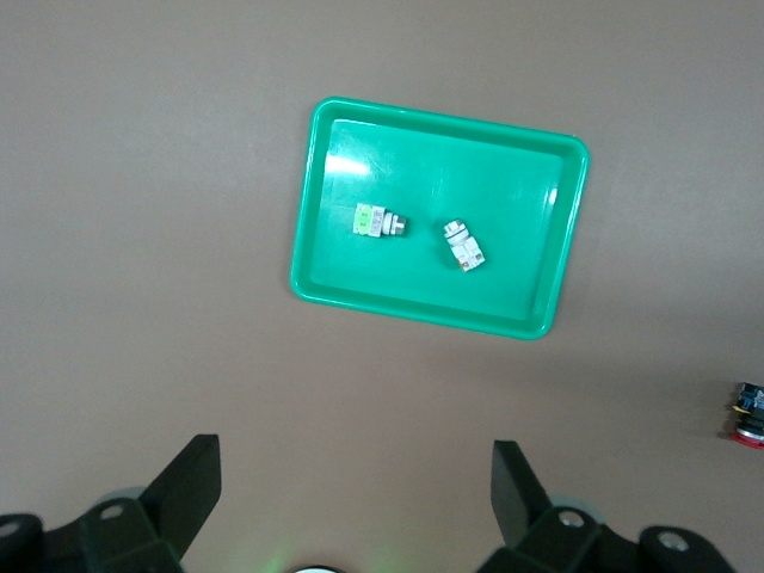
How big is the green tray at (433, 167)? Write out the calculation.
Physical size ≈ 33.5 cm
Edge pixels: (302, 196), (570, 241)
Apparent size = √((570 - 302)² + (241 - 196)²) = 272 px
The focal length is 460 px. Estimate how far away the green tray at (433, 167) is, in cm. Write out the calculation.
Depth = focal length · physical size / apparent size = 460 · 33.5 / 272 = 56.7 cm
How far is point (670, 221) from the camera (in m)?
0.579
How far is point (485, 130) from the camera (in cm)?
55.0
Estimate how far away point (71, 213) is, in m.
0.615
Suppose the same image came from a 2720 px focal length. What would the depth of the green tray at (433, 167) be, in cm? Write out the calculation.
Depth = focal length · physical size / apparent size = 2720 · 33.5 / 272 = 335.0 cm
